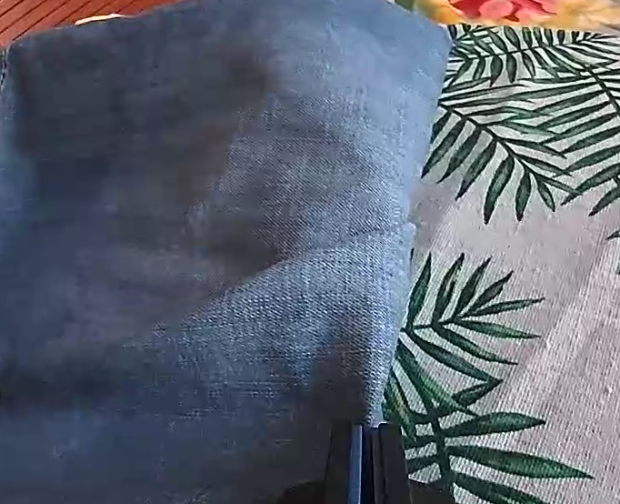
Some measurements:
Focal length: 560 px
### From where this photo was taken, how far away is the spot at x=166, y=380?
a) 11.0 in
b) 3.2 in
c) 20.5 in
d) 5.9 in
d

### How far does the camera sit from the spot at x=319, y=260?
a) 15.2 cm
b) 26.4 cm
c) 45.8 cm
a

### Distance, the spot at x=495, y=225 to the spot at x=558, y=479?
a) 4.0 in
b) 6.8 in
a

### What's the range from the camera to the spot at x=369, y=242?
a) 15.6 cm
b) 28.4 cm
a

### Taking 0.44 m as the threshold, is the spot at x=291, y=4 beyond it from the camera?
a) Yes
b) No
b

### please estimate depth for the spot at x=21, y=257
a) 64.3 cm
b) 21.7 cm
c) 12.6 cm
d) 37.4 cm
b

